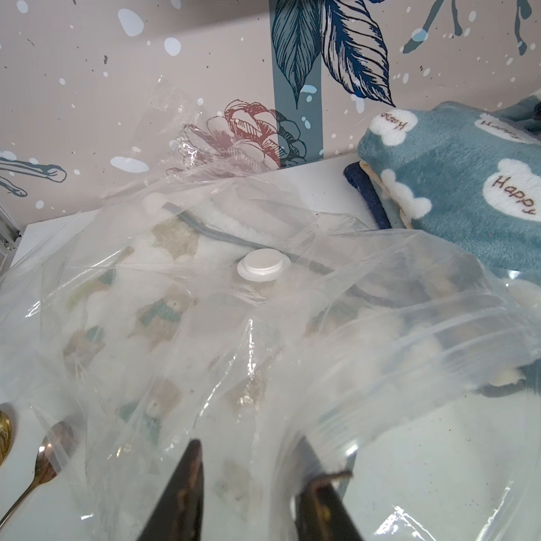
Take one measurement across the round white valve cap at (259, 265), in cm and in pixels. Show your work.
Real span ≈ 6.3 cm
Edge pixels: (237, 265), (289, 265)
Apparent span = 289 − 237 = 52 px
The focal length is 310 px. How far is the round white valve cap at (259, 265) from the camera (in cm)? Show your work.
Depth = focal length × real span ÷ apparent span = 310 × 6.3 ÷ 52 = 37.6 cm
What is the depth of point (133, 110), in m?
0.520
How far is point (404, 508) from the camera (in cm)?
26.5
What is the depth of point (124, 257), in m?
0.410
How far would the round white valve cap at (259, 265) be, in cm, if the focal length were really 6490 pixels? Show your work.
Depth = focal length × real span ÷ apparent span = 6490 × 6.3 ÷ 52 = 786.3 cm
